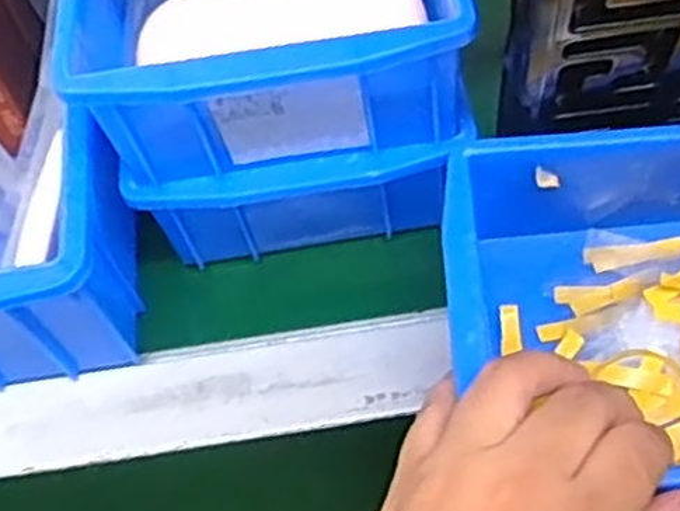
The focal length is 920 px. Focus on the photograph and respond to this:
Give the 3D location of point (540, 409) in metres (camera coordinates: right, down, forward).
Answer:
(0.058, 0.044, 0.259)

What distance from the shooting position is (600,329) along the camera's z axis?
1.123 ft

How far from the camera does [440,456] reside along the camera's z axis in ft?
0.841

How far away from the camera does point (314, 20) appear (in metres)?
0.335

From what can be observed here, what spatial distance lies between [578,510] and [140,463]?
180 mm

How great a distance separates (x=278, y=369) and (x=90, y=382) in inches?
2.90

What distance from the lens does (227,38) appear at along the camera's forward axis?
335mm

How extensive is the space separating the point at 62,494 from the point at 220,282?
10.4 centimetres

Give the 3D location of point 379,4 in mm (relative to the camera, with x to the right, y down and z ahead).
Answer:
(15, -90, 333)

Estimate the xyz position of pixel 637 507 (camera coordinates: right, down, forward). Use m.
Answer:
(0.081, 0.069, 0.240)

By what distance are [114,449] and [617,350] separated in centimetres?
19.4

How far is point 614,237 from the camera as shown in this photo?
36.4 cm

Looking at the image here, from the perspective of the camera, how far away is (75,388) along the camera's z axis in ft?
1.217

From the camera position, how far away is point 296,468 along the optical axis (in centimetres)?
34.3

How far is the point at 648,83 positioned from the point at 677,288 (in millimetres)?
80

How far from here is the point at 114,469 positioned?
35.1 centimetres

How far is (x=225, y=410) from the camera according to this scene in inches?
14.13
